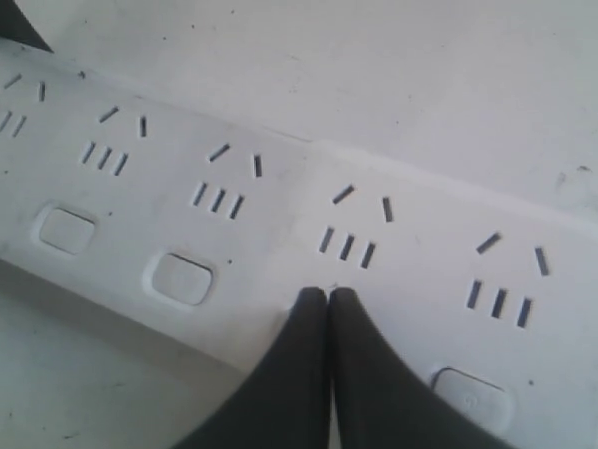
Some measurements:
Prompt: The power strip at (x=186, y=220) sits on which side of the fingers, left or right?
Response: left

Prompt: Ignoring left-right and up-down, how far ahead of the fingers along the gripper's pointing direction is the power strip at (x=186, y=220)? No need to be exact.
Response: 3 centimetres

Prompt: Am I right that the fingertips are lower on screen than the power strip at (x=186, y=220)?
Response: yes

